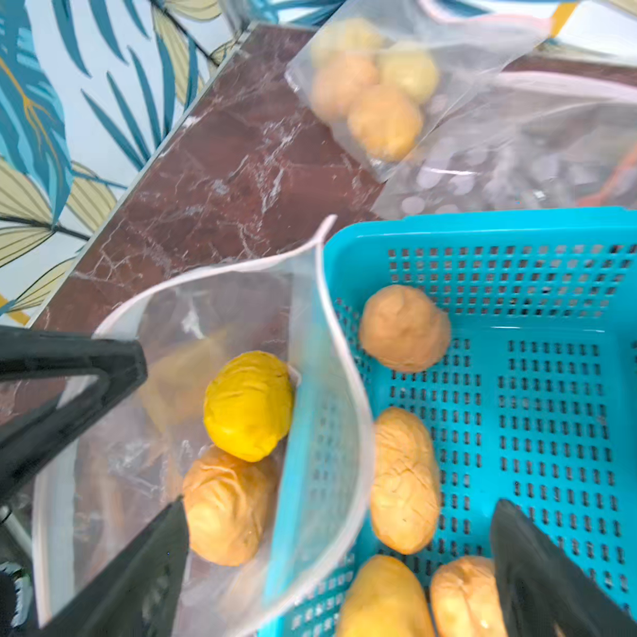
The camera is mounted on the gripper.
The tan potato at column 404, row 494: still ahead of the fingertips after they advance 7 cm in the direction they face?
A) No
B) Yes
B
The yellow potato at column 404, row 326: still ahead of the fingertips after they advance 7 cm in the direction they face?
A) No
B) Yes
B
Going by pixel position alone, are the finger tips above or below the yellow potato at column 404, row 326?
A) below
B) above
A
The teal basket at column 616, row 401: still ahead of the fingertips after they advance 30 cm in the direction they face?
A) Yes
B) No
B
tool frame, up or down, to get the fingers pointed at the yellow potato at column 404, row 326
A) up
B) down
B
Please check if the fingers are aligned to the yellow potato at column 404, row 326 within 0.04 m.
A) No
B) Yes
A
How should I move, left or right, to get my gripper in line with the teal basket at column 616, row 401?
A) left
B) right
B
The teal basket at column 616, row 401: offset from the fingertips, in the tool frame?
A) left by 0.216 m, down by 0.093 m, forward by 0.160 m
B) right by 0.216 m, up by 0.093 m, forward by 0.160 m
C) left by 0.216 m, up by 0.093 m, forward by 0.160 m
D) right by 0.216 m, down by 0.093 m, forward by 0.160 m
D
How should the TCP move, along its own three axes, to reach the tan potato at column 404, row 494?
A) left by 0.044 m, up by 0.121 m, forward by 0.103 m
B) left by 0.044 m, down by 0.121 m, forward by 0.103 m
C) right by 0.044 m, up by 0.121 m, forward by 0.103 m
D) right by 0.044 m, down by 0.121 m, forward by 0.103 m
D
